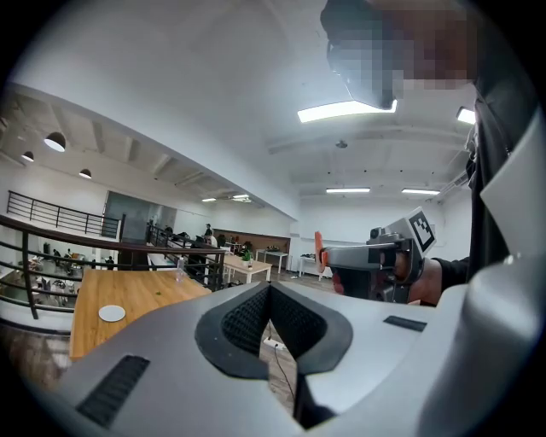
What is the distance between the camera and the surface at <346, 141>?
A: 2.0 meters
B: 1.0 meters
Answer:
A: 2.0 meters
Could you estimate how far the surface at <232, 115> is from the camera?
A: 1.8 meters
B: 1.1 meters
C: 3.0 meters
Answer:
A: 1.8 meters
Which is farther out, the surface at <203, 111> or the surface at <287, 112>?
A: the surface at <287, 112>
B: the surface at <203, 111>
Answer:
A: the surface at <287, 112>
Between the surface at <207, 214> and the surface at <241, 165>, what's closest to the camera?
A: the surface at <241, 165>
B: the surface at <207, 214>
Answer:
A: the surface at <241, 165>
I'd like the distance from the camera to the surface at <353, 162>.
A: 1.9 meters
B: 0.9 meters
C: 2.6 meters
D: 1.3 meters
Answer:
C: 2.6 meters
